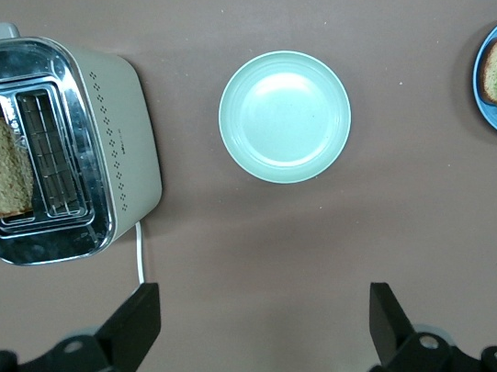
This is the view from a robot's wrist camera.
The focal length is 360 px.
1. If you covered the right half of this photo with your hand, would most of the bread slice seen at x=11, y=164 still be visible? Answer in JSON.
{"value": "yes"}
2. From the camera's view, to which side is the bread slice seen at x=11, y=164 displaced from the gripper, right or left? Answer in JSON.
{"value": "left"}
